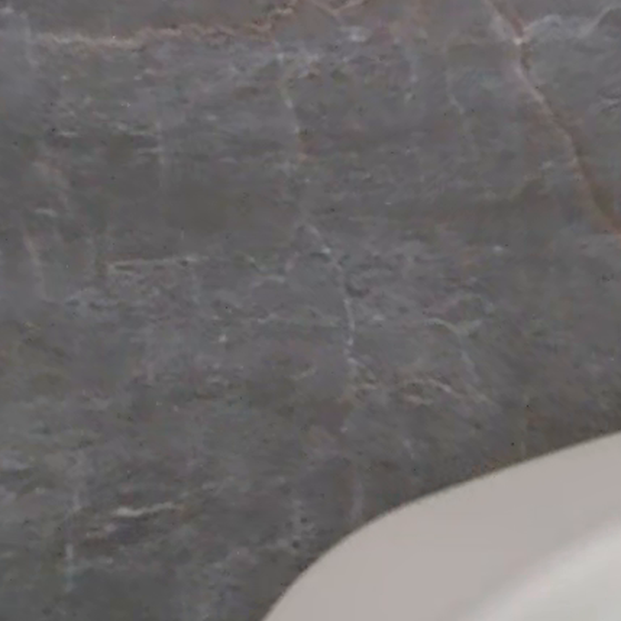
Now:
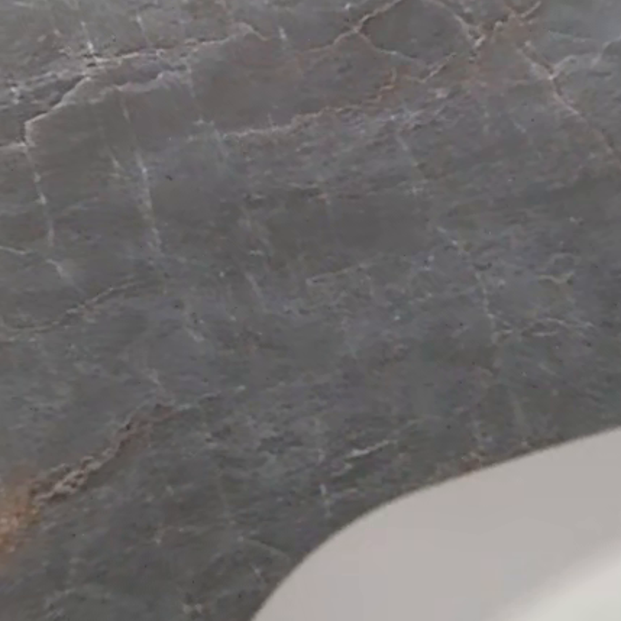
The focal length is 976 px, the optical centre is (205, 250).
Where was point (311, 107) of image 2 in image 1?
[168, 20]
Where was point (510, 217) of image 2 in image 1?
[410, 229]
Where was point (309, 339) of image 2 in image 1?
[92, 345]
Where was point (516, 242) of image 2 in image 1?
[409, 265]
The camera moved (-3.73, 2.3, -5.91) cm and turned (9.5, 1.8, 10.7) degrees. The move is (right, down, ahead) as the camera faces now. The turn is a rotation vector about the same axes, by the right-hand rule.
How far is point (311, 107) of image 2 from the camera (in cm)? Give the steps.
In image 1: (168, 20)
Lens distortion: small, but non-square pixels can throw off triangulation
Depth by eye: about 21.3 cm
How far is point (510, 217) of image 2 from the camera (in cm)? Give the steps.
In image 1: (410, 229)
Lens distortion: small
Corrected for the turn = (410, 229) rotated by (-9.5, -1.8, -10.7) degrees = (387, 355)
Shift in y = 355 - 217 = 138 px
Pixels from centre = 355 - 250 = 105 px
Depth = (focal length * move down - pixels from centre * move ahead) / shift = (976 * 2.3 - 105 * (-5.91)) / 138 = (2244.8 - (-620.55)) / 138 = 2865.35 / 138 = 20.8 cm
